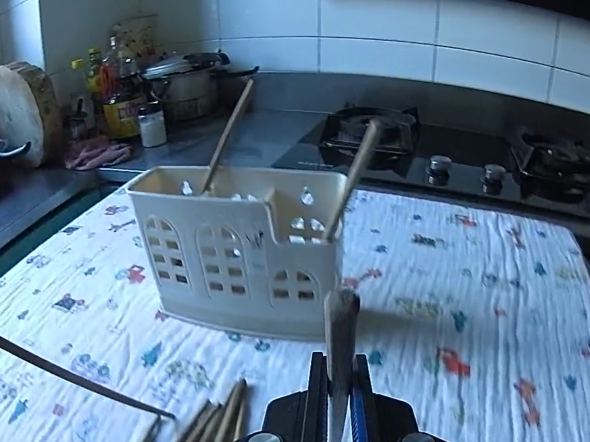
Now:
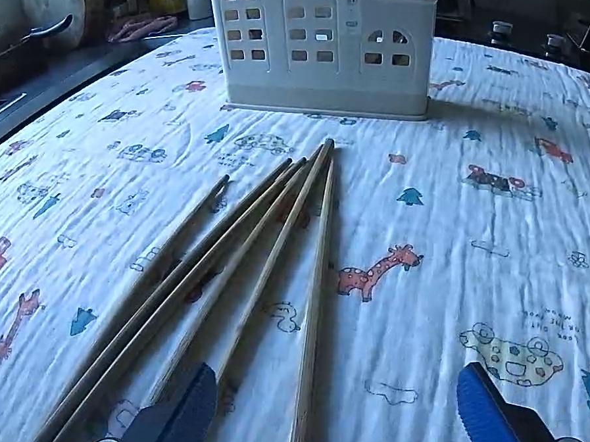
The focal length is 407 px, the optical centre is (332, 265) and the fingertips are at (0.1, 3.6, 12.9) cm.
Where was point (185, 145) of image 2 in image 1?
[125, 364]
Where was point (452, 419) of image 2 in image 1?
out of view
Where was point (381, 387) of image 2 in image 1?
out of view
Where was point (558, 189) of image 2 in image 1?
[444, 417]
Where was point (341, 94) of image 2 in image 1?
[256, 319]
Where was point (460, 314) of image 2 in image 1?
out of view
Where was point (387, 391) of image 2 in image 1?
out of view
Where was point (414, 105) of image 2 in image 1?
[320, 329]
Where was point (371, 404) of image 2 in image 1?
out of view
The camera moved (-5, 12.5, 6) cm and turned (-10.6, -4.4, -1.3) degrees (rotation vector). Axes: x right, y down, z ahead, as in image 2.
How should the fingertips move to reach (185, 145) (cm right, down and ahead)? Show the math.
Match in image 1: (125, 364)
Lens distortion: too large to triangulate
Depth ≈ 31.4 cm
Right of the camera ≈ -12.3 cm
Down from the camera ≈ -10.1 cm
From the fingertips = (right, down, depth) - fingertips = (-12.3, -10.1, 31.4) - (0.1, 3.6, 12.9) = (-12.4, -13.7, 18.5) cm
Between the fingers? no
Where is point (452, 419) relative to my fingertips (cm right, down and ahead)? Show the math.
Match in image 1: out of view, so can't triangulate
Depth ≈ 14.9 cm
Right of the camera ≈ 4.8 cm
Down from the camera ≈ 6.2 cm
From the fingertips = (right, down, depth) - fingertips = (4.8, 6.2, 14.9) - (0.1, 3.6, 12.9) = (4.7, 2.6, 2.0) cm
Between the fingers? no
